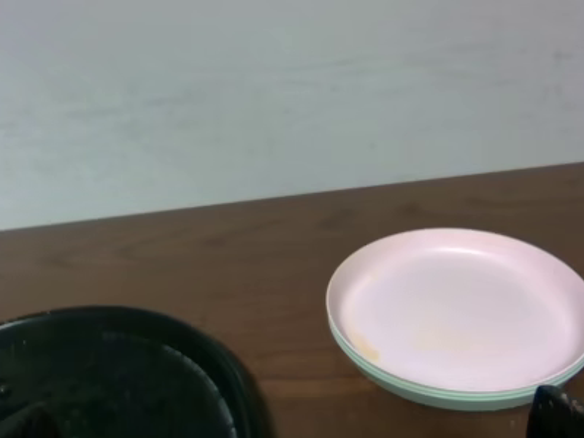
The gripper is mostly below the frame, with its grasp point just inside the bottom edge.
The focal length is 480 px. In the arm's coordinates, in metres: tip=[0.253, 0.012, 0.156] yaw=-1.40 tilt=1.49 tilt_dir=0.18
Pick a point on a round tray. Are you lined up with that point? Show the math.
Round tray: at (110, 381)
Spot straight below the gripper: below the picture
Offset right in the picture ≈ -0.155 m
Offset up in the picture ≈ 0.201 m
Picture right, in the arm's axes = (cos(yaw), sin(yaw)) = (cos(-1.40), sin(-1.40)) = (0.170, -0.985)
Picture up, in the arm's axes = (-sin(yaw), cos(yaw)) = (0.985, 0.170)
Move = offset right × picture right + offset up × picture up = -0.155 × (0.170, -0.985) + 0.201 × (0.985, 0.170) = (0.172, 0.187) m
Target = tip + move = (0.253, 0.012) + (0.172, 0.187) = (0.425, 0.199) m
Distance to move = √(0.172² + 0.187²) = 0.254 m
Lined up (within 0.02 m)? 0.254 ≥ 0.02, so no
